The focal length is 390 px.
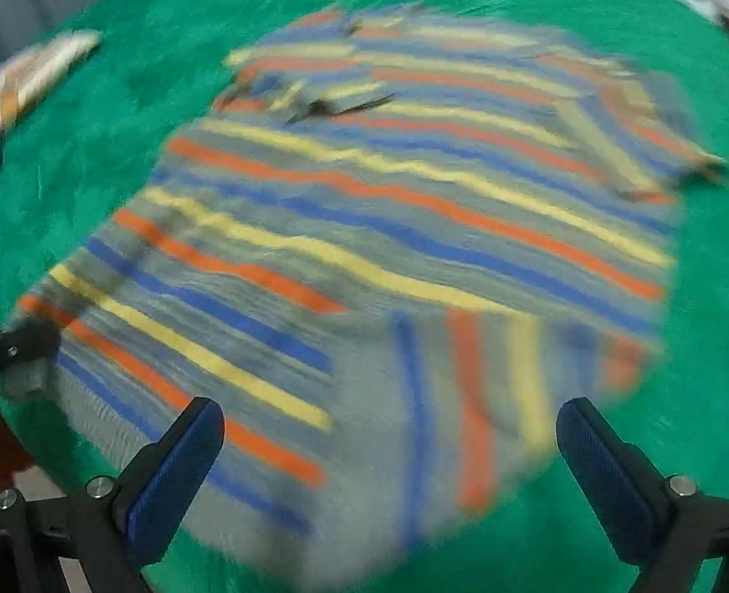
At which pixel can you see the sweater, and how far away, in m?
[416, 231], 0.213 m

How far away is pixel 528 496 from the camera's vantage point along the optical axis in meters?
0.144

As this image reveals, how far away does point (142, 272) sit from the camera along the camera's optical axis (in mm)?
217

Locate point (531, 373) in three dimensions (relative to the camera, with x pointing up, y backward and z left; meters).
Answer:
(-0.033, -0.157, -0.071)

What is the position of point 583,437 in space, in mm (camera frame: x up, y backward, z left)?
(-38, -87, -57)

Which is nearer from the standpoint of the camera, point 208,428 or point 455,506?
point 208,428

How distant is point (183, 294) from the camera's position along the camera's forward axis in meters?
0.207

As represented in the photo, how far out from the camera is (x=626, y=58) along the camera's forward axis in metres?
0.291

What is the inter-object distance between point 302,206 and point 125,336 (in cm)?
13.0

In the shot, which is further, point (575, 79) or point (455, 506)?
point (575, 79)

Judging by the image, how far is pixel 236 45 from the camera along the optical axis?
1.194 feet

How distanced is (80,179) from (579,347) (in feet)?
1.303

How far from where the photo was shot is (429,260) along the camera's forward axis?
204 millimetres

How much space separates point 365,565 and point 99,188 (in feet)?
1.065

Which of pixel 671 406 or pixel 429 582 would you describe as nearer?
pixel 429 582

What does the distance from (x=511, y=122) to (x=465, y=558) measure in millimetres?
273

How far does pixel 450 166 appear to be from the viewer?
9.27 inches

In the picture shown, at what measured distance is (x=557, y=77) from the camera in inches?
11.09
